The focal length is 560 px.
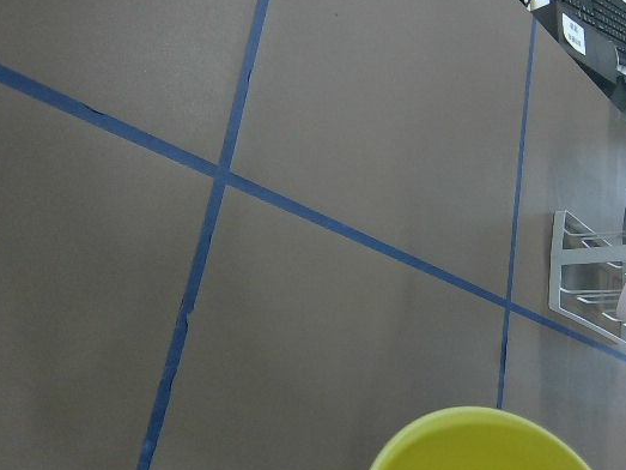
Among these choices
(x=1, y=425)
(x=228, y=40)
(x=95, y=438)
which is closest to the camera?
(x=1, y=425)

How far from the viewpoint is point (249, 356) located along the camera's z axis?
40.4cm

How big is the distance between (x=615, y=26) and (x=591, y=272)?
2.160 ft

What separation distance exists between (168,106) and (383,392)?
29.9cm

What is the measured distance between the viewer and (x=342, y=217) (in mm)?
477

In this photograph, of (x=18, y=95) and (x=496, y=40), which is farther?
(x=496, y=40)

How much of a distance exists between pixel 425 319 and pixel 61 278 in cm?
33.7

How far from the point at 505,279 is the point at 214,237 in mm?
384

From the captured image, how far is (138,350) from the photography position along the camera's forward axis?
35.1cm

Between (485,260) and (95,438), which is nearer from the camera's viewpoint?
(95,438)

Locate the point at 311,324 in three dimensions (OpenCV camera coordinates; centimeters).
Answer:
(-0.1, 7.1, 44.5)

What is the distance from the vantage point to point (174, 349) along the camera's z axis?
1.202 ft

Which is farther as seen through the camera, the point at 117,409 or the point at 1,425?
the point at 117,409

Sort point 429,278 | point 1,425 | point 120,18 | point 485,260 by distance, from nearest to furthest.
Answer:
point 1,425 < point 120,18 < point 429,278 < point 485,260

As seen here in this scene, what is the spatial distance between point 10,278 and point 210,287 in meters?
0.125

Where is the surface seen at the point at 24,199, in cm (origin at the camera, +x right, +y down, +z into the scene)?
(-16.2, -2.0, 31.5)

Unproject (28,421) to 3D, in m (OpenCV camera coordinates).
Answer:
(-0.155, 0.101, 0.307)

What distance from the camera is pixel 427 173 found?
561 millimetres

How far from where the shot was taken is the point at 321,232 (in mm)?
459

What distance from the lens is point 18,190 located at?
1.026 ft

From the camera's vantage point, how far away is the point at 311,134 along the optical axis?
0.461m

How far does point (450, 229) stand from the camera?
1.896ft

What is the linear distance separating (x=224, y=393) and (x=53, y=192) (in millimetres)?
174
